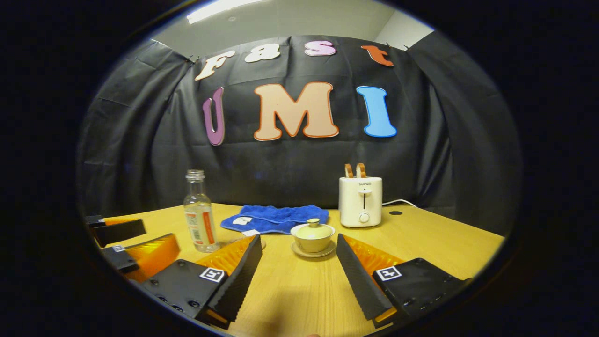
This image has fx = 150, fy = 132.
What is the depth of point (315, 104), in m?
0.591
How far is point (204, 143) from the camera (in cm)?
67.2
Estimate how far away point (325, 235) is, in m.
0.259
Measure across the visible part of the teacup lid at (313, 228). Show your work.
Real span ≈ 6.4 cm
Edge pixels: (299, 228), (331, 228)
Apparent span = 331 - 299 = 32 px
